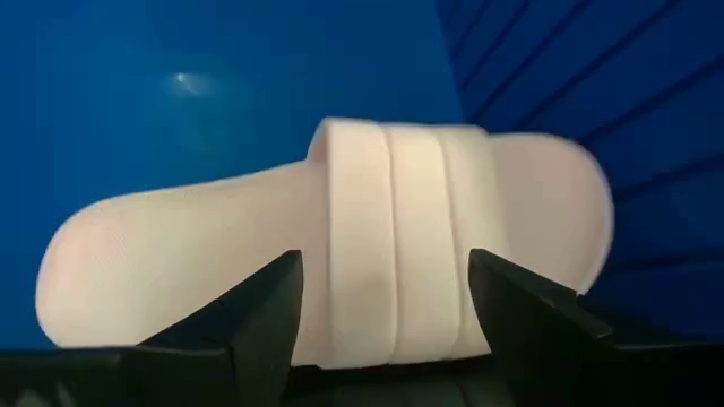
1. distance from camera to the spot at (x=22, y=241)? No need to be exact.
21 cm
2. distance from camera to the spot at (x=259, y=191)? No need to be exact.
15 cm
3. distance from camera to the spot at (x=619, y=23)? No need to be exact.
17 cm
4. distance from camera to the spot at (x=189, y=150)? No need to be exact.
25 cm
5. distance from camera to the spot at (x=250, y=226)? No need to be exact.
15 cm
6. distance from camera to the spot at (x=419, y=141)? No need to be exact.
14 cm
